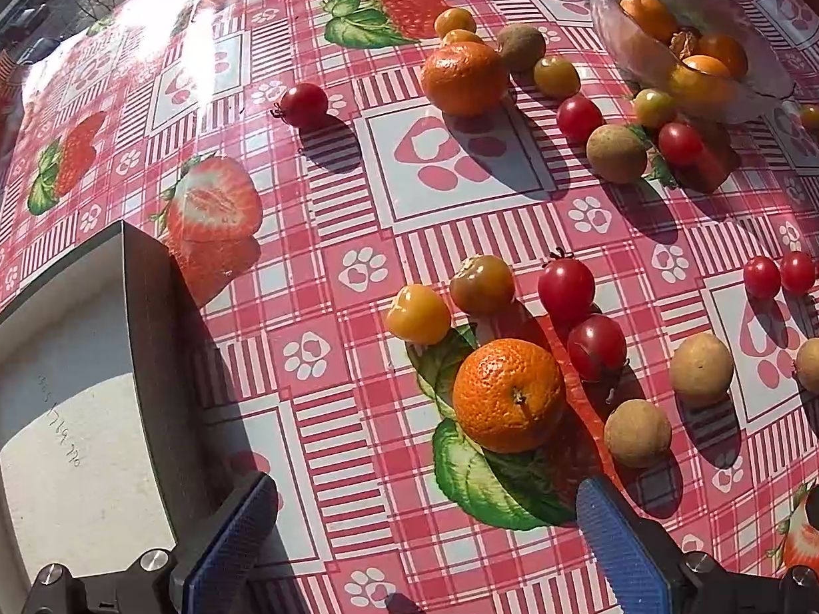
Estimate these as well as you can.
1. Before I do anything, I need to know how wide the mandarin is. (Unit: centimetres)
3.5
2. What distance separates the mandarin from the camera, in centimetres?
12.1
